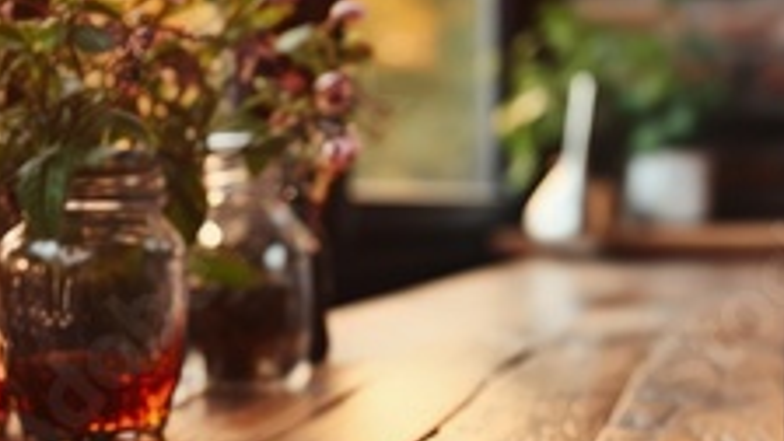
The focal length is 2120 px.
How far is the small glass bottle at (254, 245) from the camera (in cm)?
150.0
